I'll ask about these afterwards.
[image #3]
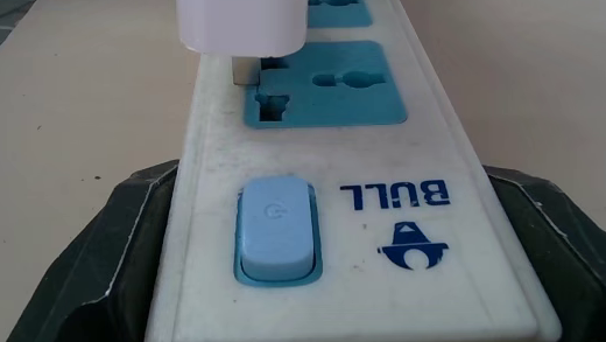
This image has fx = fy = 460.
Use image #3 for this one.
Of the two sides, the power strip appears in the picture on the right.
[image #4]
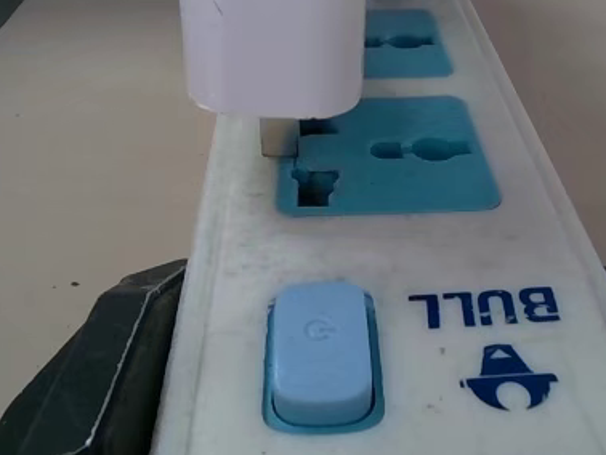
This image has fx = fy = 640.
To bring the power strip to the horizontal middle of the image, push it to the left.
